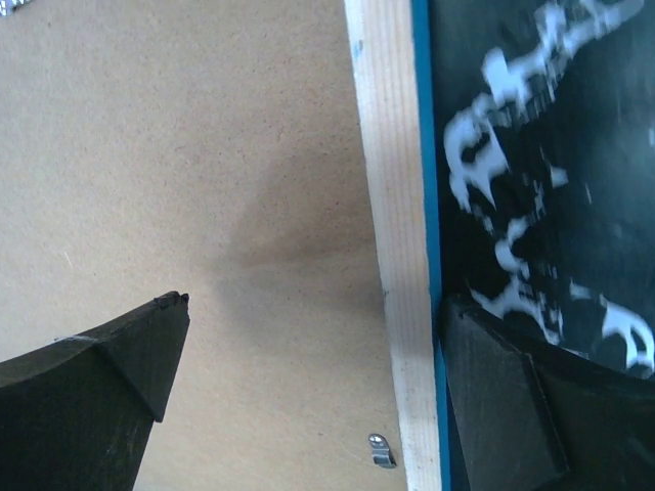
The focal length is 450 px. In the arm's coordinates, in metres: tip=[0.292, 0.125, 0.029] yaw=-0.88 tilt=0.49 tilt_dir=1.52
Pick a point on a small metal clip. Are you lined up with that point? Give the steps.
Small metal clip: at (381, 450)
Where the gripper would land: (320, 285)
Error right in the picture ≈ 0.027 m
Error up in the picture ≈ -0.078 m
Picture right, in the arm's axes = (cos(yaw), sin(yaw)) = (cos(-0.88), sin(-0.88)) = (0.637, -0.771)
Picture up, in the arm's axes = (-sin(yaw), cos(yaw)) = (0.771, 0.637)
Move = error right * picture right + error up * picture up = 0.027 * (0.637, -0.771) + (-0.078) * (0.771, 0.637) = (-0.043, -0.071) m
Goal = tip + move = (0.292, 0.125) + (-0.043, -0.071) = (0.249, 0.054) m
Length of the move = sqrt((-0.043)^2 + (-0.071)^2) = 0.083 m
Lined up (within 0.02 m)? 0.083 >= 0.02, so no
